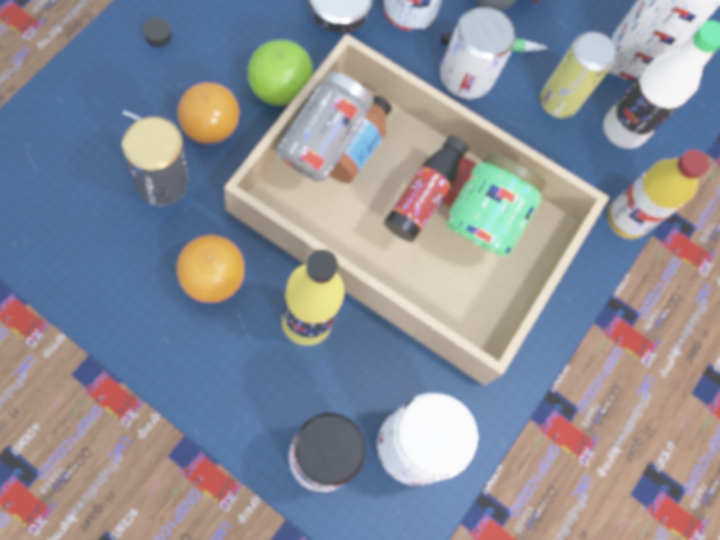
How much is the distance from the can at (340, 0) to the bottle at (662, 89), in cm? Number only.
42.3
is the bottle at (662, 89) further away than 240 cm from cam
No
Range to the box at (670, 8), in cm? Number only.
103.4
What depth would a depth sensor at the camera report for the can at (340, 0), in cm? Number only.
112.8
Which of these is closer to the viewer: the spot at (552, 428) or the spot at (17, 248)?
spot at (17, 248)
